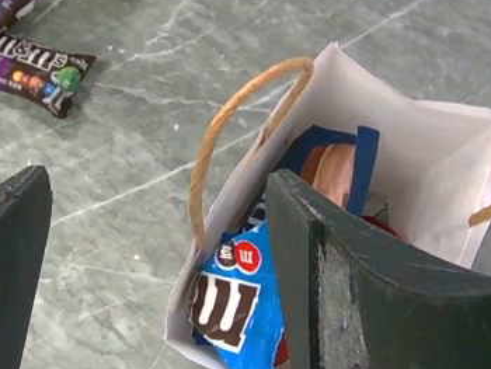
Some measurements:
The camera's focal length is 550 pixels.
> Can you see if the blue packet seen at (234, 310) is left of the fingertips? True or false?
False
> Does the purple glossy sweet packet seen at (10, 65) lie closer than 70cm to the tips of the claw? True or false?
True
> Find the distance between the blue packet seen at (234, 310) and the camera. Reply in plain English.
Approximately 21.7cm.
